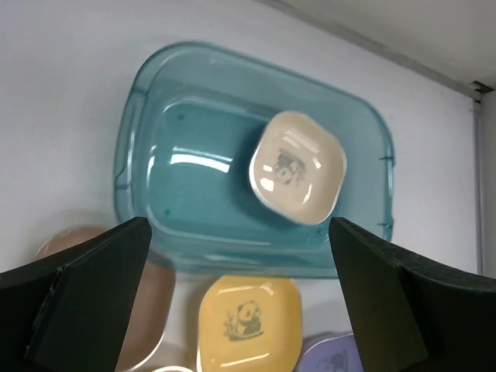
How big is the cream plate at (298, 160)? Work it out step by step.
Actual size ≈ 13.6 cm
Opposite edges: (257, 147), (340, 188)
Apparent size = sqrt((340 - 257)^2 + (188 - 147)^2) = 93 px
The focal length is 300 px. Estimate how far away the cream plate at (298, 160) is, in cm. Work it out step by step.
Depth = focal length * actual size / apparent size = 300 * 13.6 / 93 = 43.9 cm
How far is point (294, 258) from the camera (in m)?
0.409
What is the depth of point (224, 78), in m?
0.383
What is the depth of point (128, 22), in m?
0.387
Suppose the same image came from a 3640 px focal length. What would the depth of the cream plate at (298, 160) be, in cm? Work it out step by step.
Depth = focal length * actual size / apparent size = 3640 * 13.6 / 93 = 532.3 cm
